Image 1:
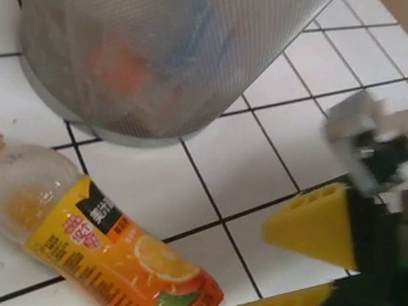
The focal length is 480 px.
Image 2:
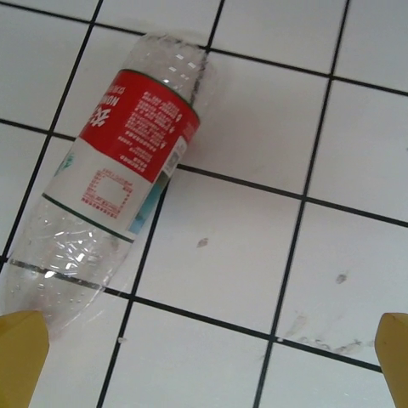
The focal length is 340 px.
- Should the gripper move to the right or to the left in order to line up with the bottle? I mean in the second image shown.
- Left.
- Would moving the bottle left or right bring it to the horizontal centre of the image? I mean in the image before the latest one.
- Right.
